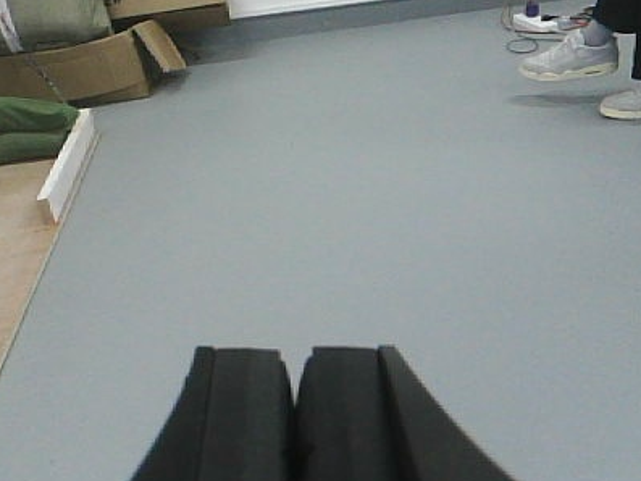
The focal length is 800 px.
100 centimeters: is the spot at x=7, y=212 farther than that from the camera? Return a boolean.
true

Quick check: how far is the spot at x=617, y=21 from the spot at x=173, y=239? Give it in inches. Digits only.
53.8

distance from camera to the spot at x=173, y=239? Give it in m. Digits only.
1.990

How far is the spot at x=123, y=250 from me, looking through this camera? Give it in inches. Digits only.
77.1

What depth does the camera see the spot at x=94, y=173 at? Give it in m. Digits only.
2.382

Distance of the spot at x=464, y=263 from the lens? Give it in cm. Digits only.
176.4

